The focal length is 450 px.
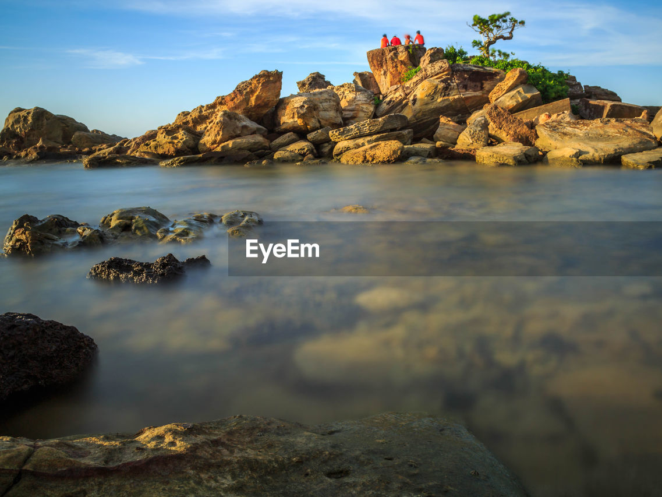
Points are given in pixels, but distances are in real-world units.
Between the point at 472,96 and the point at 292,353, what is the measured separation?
62.8ft

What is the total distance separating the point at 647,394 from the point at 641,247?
11.8ft

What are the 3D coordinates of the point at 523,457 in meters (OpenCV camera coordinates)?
(0.88, 0.96, 2.05)

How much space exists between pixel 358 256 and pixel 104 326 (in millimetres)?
2698

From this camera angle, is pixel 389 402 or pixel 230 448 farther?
pixel 389 402

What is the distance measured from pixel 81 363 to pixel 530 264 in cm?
410

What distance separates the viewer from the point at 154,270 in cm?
433

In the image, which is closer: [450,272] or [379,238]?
[450,272]

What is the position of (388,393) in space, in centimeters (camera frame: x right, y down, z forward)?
(32, 81, 253)

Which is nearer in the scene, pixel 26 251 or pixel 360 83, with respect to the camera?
pixel 26 251

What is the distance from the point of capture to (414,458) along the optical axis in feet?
5.47

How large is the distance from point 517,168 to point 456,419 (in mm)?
12853

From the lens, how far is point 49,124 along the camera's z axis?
27.8m

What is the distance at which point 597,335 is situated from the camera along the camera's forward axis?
3.06 meters

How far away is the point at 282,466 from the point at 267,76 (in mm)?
19939

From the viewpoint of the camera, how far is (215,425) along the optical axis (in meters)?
1.90

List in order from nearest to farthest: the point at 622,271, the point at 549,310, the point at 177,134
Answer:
the point at 549,310
the point at 622,271
the point at 177,134

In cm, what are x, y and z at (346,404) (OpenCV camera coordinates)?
(9, 85, 245)

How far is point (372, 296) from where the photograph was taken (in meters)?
3.92

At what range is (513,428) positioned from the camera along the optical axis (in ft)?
7.30

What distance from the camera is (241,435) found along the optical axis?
1768 mm

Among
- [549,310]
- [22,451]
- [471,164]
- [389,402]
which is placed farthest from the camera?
[471,164]

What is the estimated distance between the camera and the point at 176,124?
21529 millimetres
